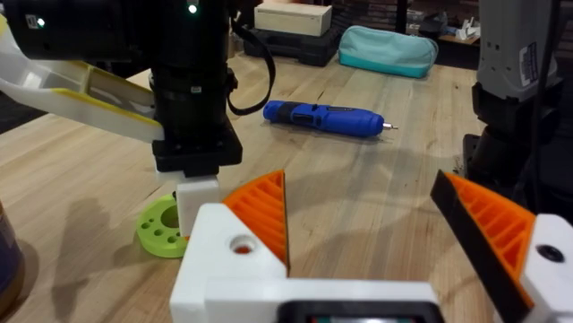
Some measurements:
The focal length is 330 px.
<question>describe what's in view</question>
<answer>A wooden workbench with a blue electric screwdriver, a lime-green disc with holes, a teal zip pouch and a pale box on a black case at the back, with robot arms on both sides and white and orange gripper fingers in front.</answer>
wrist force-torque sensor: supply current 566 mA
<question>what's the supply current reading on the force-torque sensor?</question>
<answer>566 mA</answer>
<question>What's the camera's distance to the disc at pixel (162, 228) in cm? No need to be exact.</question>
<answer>34 cm</answer>
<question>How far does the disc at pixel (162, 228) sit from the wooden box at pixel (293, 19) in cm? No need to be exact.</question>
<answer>67 cm</answer>
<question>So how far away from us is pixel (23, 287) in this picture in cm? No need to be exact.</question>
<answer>31 cm</answer>
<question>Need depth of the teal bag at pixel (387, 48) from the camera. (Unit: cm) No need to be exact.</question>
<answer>78 cm</answer>
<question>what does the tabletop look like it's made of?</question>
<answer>It looks like light-coloured wood.</answer>
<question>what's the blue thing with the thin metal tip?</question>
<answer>a cordless electric screwdriver</answer>
